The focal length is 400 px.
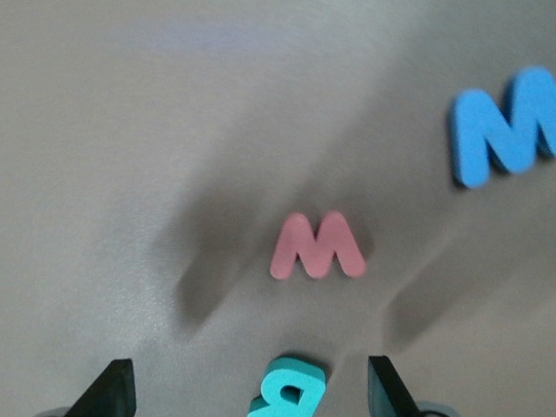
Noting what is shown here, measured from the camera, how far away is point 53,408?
185 millimetres

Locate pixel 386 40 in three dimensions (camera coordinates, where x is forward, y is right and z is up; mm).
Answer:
(137, 37, 57)

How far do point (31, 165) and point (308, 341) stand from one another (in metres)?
0.134

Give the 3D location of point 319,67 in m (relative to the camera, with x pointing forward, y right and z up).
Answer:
(0.141, 0.014, 0.050)

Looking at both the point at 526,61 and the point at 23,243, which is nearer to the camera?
the point at 526,61

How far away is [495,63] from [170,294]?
150 millimetres

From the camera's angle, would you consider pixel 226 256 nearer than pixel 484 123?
No

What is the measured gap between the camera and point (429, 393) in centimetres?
16.6

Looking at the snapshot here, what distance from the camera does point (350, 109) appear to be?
5.63 inches

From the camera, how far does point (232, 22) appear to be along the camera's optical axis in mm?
140

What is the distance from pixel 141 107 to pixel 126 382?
0.101 m

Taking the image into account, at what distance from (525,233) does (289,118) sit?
9.8 centimetres

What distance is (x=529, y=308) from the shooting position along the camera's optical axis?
154 millimetres

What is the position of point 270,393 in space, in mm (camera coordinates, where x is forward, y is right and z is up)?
(164, -3, -77)

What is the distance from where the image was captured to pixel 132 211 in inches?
6.27

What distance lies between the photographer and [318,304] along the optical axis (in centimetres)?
16.1

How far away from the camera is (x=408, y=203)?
14.9cm

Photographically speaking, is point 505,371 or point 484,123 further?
point 505,371

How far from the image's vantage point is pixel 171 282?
16.5cm

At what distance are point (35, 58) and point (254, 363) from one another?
0.489 feet

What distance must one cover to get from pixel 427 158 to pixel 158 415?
0.532ft
